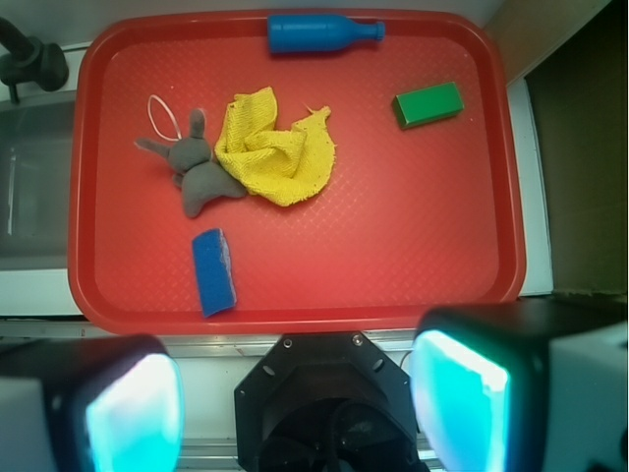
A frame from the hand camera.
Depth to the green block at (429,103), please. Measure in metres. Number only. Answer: 0.307
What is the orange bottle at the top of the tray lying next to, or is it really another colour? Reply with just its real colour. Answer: Blue
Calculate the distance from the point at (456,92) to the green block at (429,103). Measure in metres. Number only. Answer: 0.030
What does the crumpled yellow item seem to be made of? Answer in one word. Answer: Fabric
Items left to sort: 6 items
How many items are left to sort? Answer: There are 6 items left to sort.
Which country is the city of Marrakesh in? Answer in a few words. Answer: It is in Morocco.
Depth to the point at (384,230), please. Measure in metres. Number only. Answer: 0.308
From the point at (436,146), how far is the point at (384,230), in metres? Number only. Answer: 0.100
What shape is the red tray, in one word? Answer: Rectangular
